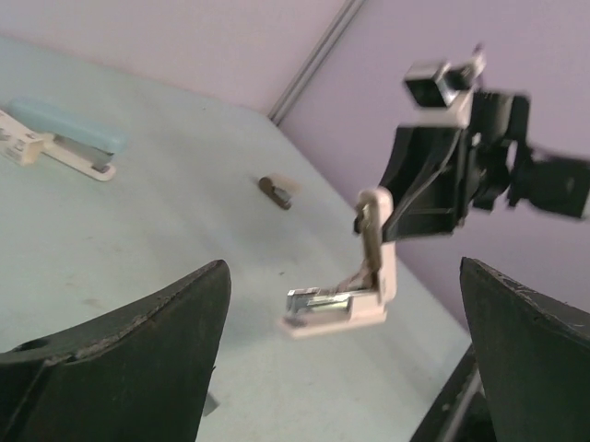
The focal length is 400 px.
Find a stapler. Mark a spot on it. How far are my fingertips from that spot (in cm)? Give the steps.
Where the fingertips would meet: at (344, 270), depth ≈ 14.9 cm
Stapler: at (84, 143), depth ≈ 40.4 cm
Ahead = object depth − fingertip depth = 40.4 − 14.9 = 25.5 cm
Right of the fingertips ≈ -27.0 cm
Down from the fingertips ≈ -10.0 cm
Distance = √(ahead² + right² + down²) = √(25.5² + (-27.0)² + (-10.0)²) = 38.5 cm
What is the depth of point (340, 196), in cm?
94.5
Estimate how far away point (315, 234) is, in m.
0.669
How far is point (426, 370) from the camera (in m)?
0.574
